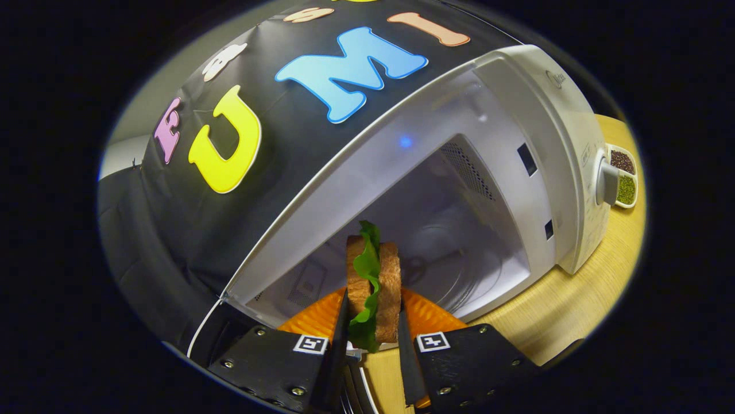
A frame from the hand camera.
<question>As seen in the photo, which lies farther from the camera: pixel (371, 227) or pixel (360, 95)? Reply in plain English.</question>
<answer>Between pixel (371, 227) and pixel (360, 95), the more distant from the lens is pixel (360, 95).</answer>
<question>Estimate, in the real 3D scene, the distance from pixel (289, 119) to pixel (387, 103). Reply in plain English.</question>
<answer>The estimated distance from pixel (387, 103) to pixel (289, 119) is 24.1 cm.</answer>
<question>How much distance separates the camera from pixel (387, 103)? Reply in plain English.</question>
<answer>The z-distance from the camera to pixel (387, 103) is 35.9 cm.</answer>
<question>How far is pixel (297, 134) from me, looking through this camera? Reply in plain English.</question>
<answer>From the lens, pixel (297, 134) is about 38.6 cm away.</answer>
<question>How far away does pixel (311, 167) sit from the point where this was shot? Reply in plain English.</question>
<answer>Pixel (311, 167) sits 40.9 cm from the camera.</answer>
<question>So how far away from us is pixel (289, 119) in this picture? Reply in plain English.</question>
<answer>Measured from the camera, pixel (289, 119) is 37.4 cm away.</answer>
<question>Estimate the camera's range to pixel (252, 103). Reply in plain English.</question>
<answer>Looking through the camera, pixel (252, 103) is about 35.3 cm away.</answer>
